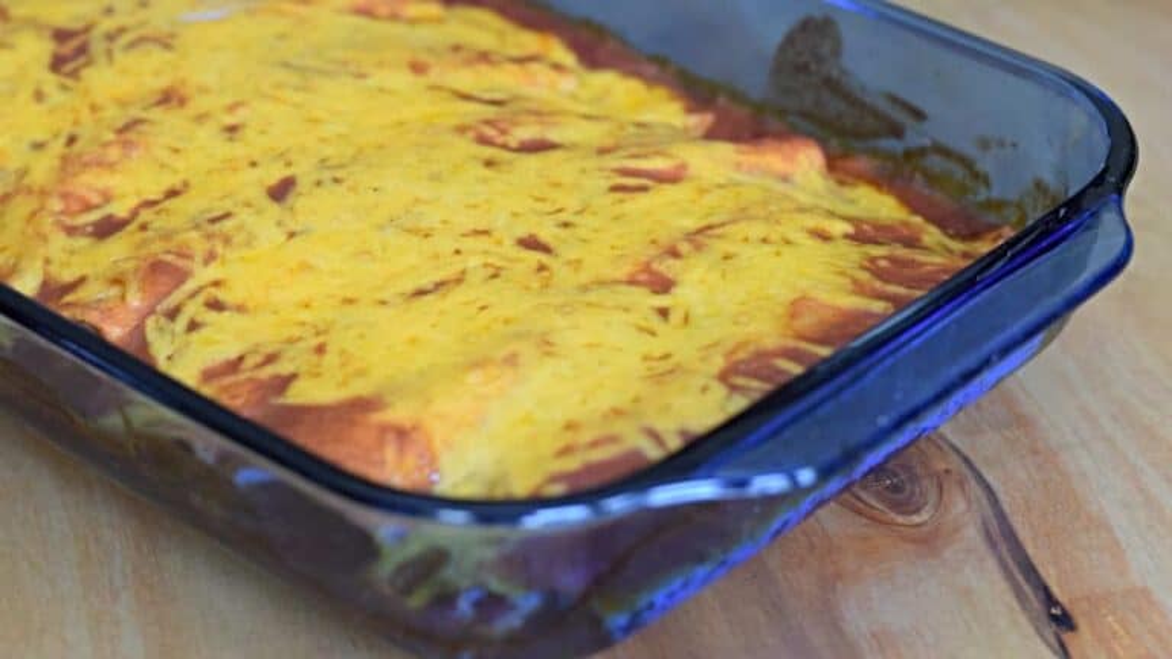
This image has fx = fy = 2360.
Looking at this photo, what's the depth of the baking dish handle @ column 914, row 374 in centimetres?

62.4 cm or so.

